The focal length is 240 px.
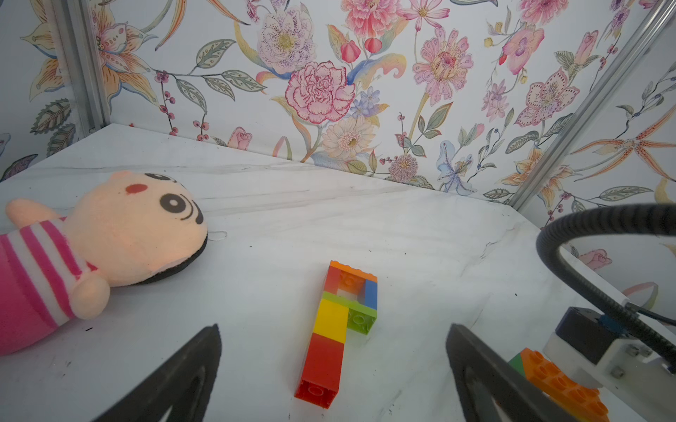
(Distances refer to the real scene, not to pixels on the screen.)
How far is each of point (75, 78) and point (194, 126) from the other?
19.8 centimetres

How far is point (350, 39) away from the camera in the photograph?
1.659 ft

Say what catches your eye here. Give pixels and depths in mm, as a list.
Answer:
- pink plush doll (110, 237): 192 mm

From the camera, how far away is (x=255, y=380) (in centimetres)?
20.4

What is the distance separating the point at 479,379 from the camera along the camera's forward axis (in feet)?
0.252

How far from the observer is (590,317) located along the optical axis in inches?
6.99

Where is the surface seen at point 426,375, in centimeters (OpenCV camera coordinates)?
(9.8, 16.9, 25.2)

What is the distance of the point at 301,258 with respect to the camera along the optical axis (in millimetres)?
333

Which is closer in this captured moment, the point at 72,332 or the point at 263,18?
the point at 72,332

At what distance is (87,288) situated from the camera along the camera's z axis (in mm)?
173

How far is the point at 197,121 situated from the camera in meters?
0.531

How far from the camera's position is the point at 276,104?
544mm

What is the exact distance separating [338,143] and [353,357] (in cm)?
48.1

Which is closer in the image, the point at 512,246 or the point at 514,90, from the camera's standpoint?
the point at 512,246

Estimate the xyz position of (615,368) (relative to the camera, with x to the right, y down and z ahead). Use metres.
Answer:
(0.189, 0.102, 0.159)

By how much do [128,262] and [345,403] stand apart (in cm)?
21.8

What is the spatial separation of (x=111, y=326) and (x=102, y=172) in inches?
10.09

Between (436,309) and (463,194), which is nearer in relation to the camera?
(436,309)
